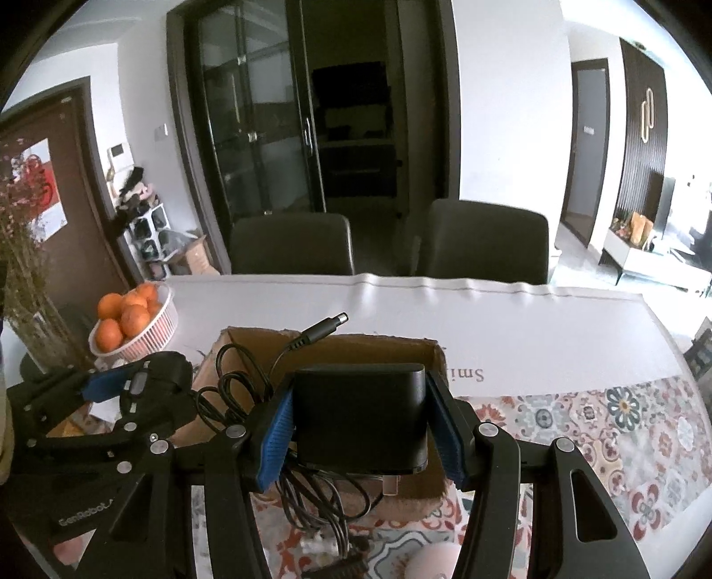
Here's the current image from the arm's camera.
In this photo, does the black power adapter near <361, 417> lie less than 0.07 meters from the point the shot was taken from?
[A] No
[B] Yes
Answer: A
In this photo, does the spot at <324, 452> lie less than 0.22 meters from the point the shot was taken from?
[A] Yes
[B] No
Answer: A
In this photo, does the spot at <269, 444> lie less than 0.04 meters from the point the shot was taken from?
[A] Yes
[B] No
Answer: B
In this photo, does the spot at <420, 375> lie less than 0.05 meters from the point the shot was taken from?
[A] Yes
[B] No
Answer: B
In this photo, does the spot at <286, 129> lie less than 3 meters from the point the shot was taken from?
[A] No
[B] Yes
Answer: B
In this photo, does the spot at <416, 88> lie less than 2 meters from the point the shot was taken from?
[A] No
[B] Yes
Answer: B
